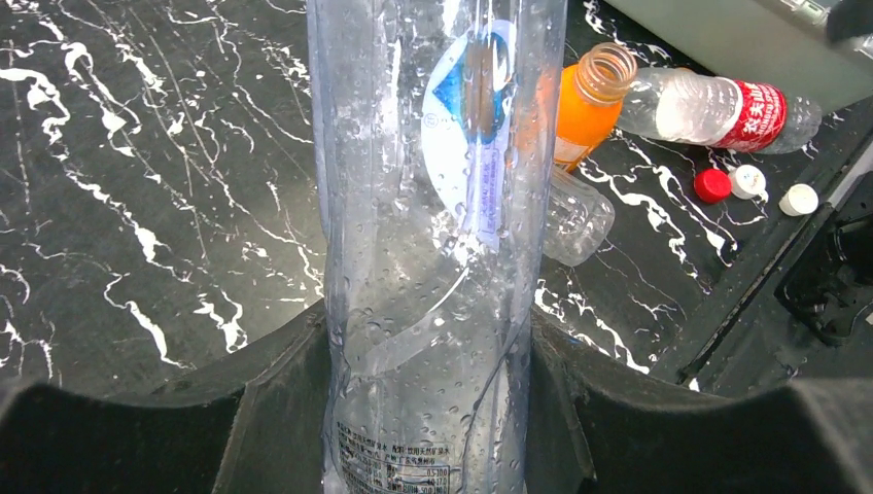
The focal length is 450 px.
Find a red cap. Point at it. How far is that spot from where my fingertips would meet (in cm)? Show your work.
Where the fingertips would meet: pixel (421, 304), depth ≈ 14.9 cm
Red cap: pixel (710, 180), depth ≈ 41.7 cm
Ahead = object depth - fingertip depth = 41.7 - 14.9 = 26.8 cm
Right of the fingertips ≈ 27.0 cm
Down from the fingertips ≈ -8.5 cm
Total distance = √(ahead² + right² + down²) = √(26.8² + 27.0² + (-8.5)²) = 39.0 cm
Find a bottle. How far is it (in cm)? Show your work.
Position in the image: (686, 107)
Edge pixels: (715, 147), (725, 78)
Apparent span = √((725 - 715)² + (147 - 78)²) = 70 px
True span ≈ 6.0 cm
Distance = focal length × true span / apparent span = 450 × 6.0 / 70 = 38.6 cm
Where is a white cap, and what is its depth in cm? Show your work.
Position in the image: (746, 177)
Edge pixels: (745, 165), (750, 198)
Apparent span = √((750 - 745)² + (198 - 165)²) = 33 px
True span ≈ 3.3 cm
Distance = focal length × true span / apparent span = 450 × 3.3 / 33 = 45.0 cm
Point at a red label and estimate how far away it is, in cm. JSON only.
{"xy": [759, 124], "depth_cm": 39.3}
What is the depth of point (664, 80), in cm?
39.1
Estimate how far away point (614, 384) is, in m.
0.075
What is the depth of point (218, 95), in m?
0.379
